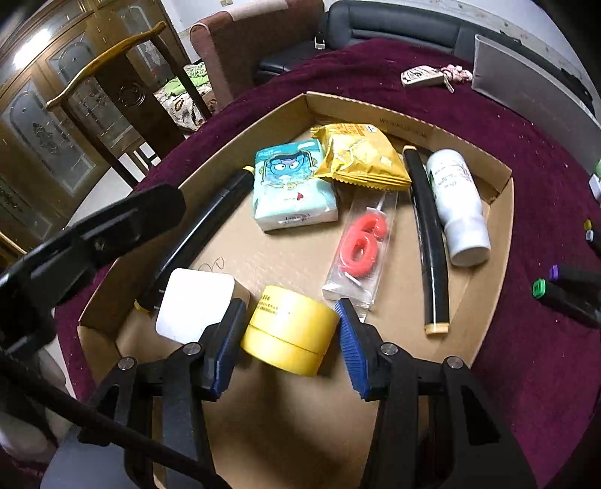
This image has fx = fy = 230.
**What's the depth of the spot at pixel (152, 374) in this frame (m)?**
0.063 m

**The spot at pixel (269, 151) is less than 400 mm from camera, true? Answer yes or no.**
yes

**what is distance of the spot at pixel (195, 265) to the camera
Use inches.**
6.3 in

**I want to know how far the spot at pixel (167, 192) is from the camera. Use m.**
0.077 m

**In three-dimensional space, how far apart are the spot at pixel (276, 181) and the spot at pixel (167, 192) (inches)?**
3.5 in

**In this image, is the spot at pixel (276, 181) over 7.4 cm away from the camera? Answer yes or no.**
yes

